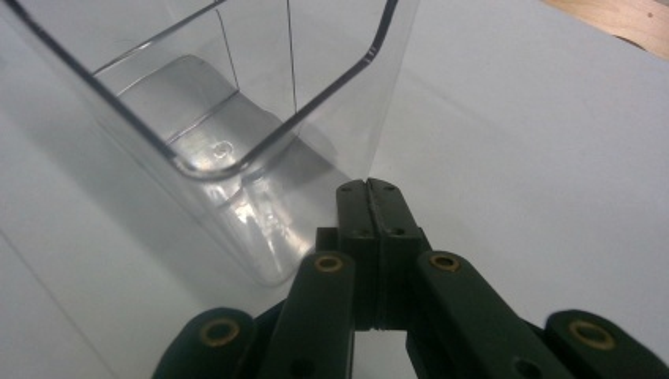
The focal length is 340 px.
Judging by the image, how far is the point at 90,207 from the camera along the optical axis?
144 millimetres

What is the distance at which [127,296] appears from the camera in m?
0.128

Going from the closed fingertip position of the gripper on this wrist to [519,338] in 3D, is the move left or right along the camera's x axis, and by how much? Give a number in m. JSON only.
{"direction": "right", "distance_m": 0.019}

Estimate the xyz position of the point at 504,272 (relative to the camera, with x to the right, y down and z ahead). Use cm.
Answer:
(6.9, 3.4, 13.9)

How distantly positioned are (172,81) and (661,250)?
242mm

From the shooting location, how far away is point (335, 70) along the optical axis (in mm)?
188

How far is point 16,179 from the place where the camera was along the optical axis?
0.485 feet

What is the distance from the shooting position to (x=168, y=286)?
13.0 centimetres

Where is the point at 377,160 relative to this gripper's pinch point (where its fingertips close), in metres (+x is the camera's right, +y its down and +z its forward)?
(0.012, -0.020, 0.049)

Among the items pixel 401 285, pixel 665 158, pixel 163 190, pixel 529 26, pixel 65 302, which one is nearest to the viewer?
pixel 401 285

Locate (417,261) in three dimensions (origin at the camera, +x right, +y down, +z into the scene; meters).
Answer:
(0.017, 0.015, 0.072)

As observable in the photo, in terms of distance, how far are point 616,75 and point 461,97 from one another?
0.099 metres

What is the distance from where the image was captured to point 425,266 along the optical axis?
70 millimetres

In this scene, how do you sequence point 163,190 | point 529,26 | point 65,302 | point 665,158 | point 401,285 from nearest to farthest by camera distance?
point 401,285 < point 65,302 < point 163,190 < point 665,158 < point 529,26

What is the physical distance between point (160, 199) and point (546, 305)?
0.538 feet

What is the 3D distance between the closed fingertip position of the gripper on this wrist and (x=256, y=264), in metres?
0.051

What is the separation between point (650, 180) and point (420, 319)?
0.167m

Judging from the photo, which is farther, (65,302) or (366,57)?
(366,57)

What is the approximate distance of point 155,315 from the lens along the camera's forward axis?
0.412 ft

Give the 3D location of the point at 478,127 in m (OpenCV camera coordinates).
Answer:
(0.074, -0.031, 0.174)

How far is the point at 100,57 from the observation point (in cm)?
18.3

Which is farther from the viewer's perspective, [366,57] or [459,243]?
[366,57]

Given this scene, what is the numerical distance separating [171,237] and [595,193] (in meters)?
0.191

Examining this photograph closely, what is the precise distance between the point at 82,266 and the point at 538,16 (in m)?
0.284

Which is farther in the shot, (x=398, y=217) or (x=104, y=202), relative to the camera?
(x=104, y=202)

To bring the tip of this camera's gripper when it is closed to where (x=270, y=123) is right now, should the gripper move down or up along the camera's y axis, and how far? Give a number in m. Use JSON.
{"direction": "up", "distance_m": 0.038}

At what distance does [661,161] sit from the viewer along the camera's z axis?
17.0 centimetres
